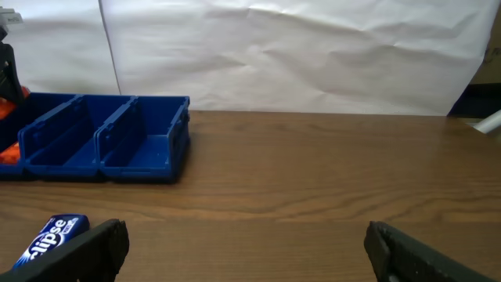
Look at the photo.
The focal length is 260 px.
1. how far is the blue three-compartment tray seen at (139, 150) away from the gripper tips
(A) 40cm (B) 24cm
(A)
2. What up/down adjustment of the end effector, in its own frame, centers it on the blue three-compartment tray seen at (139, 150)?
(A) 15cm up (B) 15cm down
(B)
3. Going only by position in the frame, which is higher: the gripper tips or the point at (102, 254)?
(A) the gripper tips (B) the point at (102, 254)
(A)
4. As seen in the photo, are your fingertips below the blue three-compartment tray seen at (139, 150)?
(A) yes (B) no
(A)
